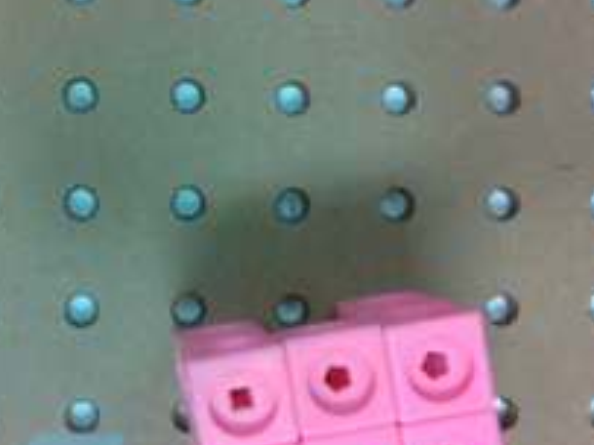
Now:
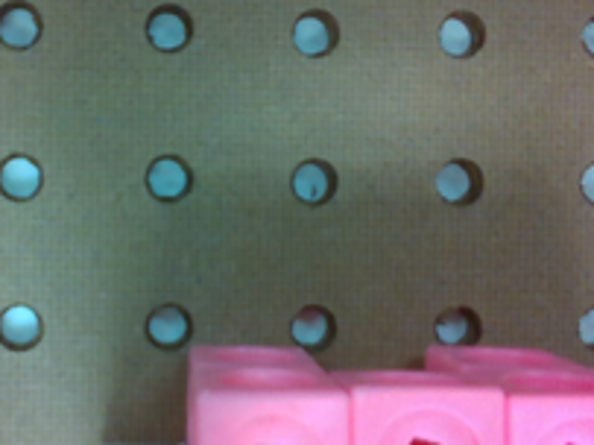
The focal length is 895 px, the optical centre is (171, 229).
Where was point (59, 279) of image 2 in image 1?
[110, 276]
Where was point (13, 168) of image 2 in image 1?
[76, 196]
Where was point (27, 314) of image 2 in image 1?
[87, 301]
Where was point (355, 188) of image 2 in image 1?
[323, 209]
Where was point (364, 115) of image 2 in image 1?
[328, 157]
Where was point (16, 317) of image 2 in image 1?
[78, 303]
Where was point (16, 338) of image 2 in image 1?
[78, 318]
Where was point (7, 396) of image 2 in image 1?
[73, 360]
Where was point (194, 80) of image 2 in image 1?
[206, 132]
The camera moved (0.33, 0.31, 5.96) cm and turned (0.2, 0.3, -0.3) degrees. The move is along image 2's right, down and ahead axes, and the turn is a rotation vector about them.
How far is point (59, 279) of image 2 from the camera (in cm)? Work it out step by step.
In image 1: (110, 276)
Lens distortion: small
With the camera's turn undone = (110, 276) rotated by (-0.2, -0.3, 0.3) degrees = (105, 279)
Shift in x = 105 - 59 = 46 px
Pixels from centre = 105 - 171 = -66 px
Depth = (focal length × move right - pixels from centre × move ahead) / shift = (895 × 0.33 - (-66) × 5.96) / 46 = (295.35 - (-393.36)) / 46 = 688.71 / 46 = 15.0 cm
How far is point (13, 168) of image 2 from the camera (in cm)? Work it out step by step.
In image 1: (76, 196)
Lens distortion: small
With the camera's turn undone = (76, 196) rotated by (-0.2, -0.3, 0.3) degrees = (71, 199)
Shift in x = 71 - 13 = 58 px
Pixels from centre = 71 - 171 = -100 px
Depth = (focal length × move right - pixels from centre × move ahead) / shift = (895 × 0.33 - (-100) × 5.96) / 58 = (295.35 - (-596)) / 58 = 891.35 / 58 = 15.4 cm
